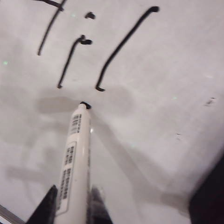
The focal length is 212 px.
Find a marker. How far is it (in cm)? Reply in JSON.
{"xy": [76, 154], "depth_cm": 10.9}
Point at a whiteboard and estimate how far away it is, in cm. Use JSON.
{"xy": [163, 121], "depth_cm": 16.7}
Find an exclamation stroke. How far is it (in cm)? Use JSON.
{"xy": [122, 43], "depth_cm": 15.2}
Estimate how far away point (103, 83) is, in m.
0.168
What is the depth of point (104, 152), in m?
0.196
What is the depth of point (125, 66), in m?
0.158
